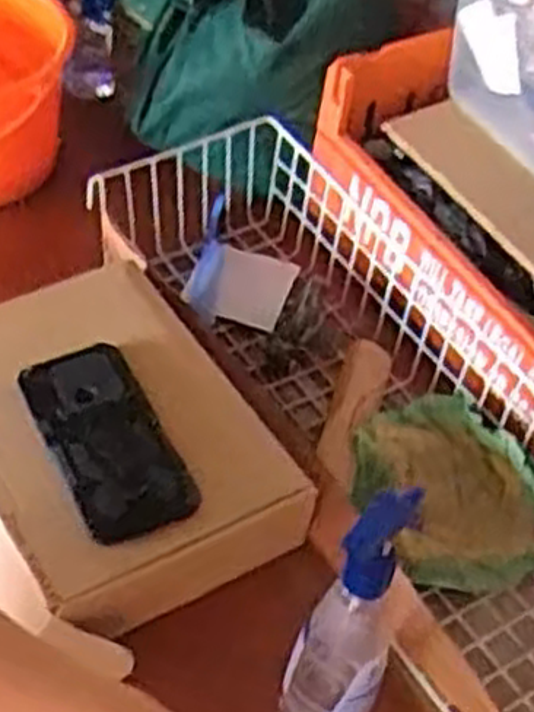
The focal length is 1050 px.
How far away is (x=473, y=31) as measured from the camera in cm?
91.6

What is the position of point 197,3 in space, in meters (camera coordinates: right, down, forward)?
(-0.058, -0.278, 0.899)

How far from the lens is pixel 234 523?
2.274 feet

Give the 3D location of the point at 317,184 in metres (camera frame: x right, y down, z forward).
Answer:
(0.042, -0.144, 0.951)

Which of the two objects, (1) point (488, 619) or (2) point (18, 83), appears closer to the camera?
(1) point (488, 619)

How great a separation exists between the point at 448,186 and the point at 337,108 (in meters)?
0.116

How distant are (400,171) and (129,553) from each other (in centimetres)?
44.2

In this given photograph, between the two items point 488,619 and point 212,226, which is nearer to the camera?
point 488,619

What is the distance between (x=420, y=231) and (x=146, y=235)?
0.818 feet

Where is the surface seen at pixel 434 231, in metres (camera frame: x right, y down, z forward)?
(0.132, -0.096, 0.878)

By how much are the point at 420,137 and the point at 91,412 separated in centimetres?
38.9

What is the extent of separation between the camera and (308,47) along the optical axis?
3.000ft

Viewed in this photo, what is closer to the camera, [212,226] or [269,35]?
[269,35]

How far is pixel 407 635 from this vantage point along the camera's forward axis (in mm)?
695

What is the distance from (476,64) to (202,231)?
27.7 centimetres

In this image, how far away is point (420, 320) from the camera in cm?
87.6

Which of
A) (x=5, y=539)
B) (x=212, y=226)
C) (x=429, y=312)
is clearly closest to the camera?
(x=5, y=539)

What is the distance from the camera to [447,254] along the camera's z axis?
2.851 feet

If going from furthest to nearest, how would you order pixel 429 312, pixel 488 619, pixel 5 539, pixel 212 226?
1. pixel 212 226
2. pixel 429 312
3. pixel 488 619
4. pixel 5 539

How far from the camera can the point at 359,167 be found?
932mm

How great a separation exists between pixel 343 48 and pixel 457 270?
0.214 m

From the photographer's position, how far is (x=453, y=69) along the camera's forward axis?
95.6 cm

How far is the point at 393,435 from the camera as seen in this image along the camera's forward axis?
2.786ft
